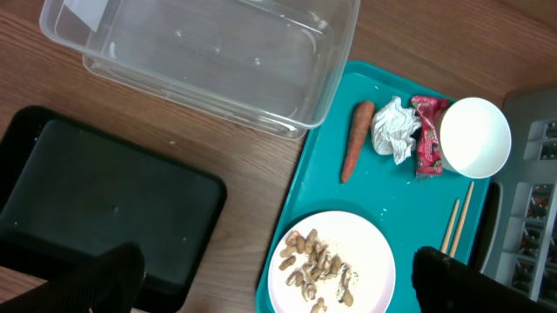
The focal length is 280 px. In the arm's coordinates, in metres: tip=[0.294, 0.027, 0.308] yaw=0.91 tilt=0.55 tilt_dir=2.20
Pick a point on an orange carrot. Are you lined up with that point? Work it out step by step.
Orange carrot: at (364, 111)
Spot straight below the gripper: (240, 195)
Gap right in the image ≈ 0.174 m
Gap up in the image ≈ 0.122 m
Image right, in the arm's axes = (cos(yaw), sin(yaw)) = (cos(0.91), sin(0.91)) = (0.614, 0.790)
Image up, in the arm's axes = (-sin(yaw), cos(yaw)) = (-0.790, 0.614)
Move = gap right · image right + gap up · image up = 0.174 · (0.614, 0.790) + 0.122 · (-0.790, 0.614) = (0.010, 0.212) m
Goal = tip + move = (0.294, 0.027) + (0.010, 0.212) = (0.304, 0.239) m
Distance to move = √(0.010² + 0.212²) = 0.212 m
Lined up (within 0.02 m)? 0.212 ≥ 0.02, so no
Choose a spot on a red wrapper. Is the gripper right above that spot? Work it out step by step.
Red wrapper: at (430, 105)
Spot straight below the gripper: (240, 195)
Gap right in the image ≈ 0.281 m
Gap up in the image ≈ 0.137 m
Image right, in the arm's axes = (cos(yaw), sin(yaw)) = (cos(0.91), sin(0.91)) = (0.614, 0.790)
Image up, in the arm's axes = (-sin(yaw), cos(yaw)) = (-0.790, 0.614)
Move = gap right · image right + gap up · image up = 0.281 · (0.614, 0.790) + 0.137 · (-0.790, 0.614) = (0.064, 0.306) m
Goal = tip + move = (0.294, 0.027) + (0.064, 0.306) = (0.358, 0.333) m
Distance to move = √(0.064² + 0.306²) = 0.313 m
Lined up (within 0.02 m)? 0.313 ≥ 0.02, so no
